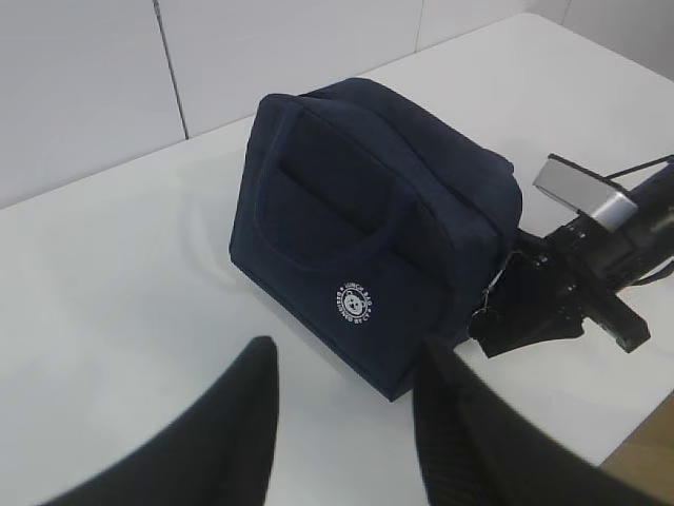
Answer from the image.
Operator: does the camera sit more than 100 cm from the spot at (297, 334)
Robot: No.
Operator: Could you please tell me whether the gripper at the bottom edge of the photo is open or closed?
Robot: The gripper is open, with a clear gap between its two fingers.
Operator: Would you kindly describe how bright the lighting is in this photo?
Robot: The scene is brightly and fairly evenly lit.
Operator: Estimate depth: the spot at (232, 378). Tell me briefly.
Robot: Roughly 9.6 cm.
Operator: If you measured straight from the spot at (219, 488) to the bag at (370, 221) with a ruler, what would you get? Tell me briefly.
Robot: Best guess: 31.6 cm.
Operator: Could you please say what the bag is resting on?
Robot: On a white tabletop
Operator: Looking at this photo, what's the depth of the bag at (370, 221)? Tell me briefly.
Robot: Depth: 37.8 cm.
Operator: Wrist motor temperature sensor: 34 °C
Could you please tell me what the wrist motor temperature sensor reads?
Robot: 34 °C
